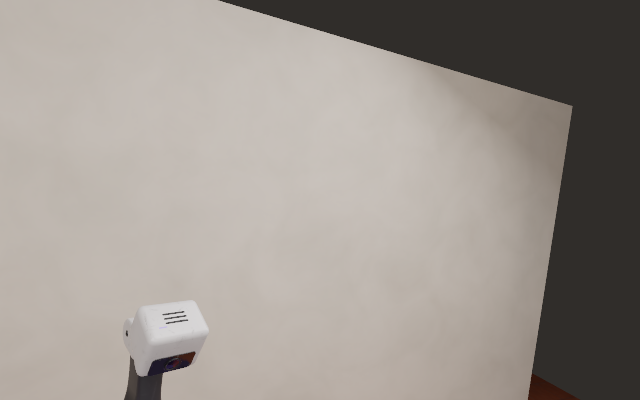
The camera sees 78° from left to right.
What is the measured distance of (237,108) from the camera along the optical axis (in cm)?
190.4

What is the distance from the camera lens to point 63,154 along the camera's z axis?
5.365 ft

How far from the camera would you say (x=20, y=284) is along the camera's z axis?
1617 mm

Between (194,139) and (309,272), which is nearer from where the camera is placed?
(194,139)

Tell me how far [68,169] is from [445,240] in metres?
2.056

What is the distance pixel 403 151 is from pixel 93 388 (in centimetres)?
194.0

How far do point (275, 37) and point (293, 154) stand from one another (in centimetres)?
57.5

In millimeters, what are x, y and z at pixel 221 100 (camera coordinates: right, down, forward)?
(-463, -468, 1870)

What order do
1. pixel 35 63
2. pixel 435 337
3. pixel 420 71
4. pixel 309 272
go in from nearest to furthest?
pixel 35 63
pixel 309 272
pixel 420 71
pixel 435 337

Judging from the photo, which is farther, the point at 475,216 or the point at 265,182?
the point at 475,216

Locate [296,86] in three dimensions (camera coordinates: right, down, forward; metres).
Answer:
(-0.119, -0.574, 2.013)

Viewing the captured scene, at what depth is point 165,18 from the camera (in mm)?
1742

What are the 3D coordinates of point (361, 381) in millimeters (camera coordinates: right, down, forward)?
(244, 1069, 2344)

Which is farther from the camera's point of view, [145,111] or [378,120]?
[378,120]

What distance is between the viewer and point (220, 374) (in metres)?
1.992

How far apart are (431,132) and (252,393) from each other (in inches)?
69.58

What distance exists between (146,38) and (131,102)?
0.284m

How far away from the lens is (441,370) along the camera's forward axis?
2.592 meters

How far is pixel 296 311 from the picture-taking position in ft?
6.988

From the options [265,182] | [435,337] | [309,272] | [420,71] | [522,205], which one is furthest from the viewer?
[522,205]

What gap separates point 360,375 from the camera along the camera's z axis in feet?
7.667

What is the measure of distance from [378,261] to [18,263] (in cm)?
171.3

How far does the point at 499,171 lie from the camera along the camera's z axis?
263.6 centimetres
